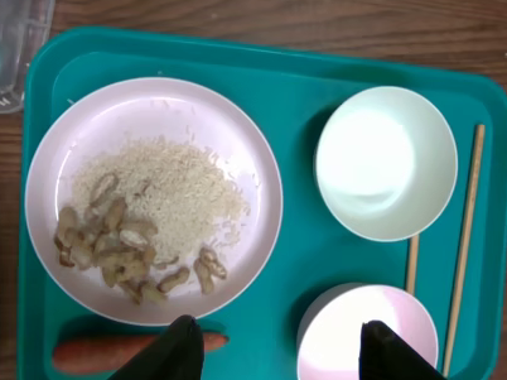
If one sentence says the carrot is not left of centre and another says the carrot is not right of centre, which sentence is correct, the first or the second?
the second
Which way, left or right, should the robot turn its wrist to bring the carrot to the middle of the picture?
left
